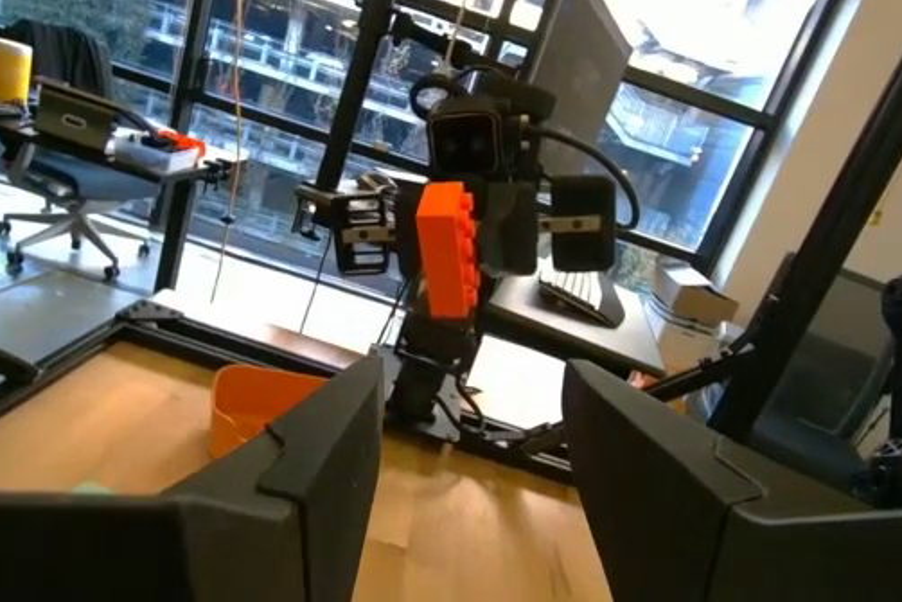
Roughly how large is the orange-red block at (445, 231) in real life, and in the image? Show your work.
Real span ≈ 7.2 cm
Edge pixels: (442, 182), (453, 318)
Span in pixels = √((453 − 442)² + (318 − 182)²) = 136 px
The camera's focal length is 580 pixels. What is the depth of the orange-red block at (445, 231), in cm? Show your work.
Depth = focal length × real span / span in pixels = 580 × 7.2 / 136 = 30.7 cm
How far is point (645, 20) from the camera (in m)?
3.24
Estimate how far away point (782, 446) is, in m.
2.00
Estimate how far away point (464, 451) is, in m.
0.71
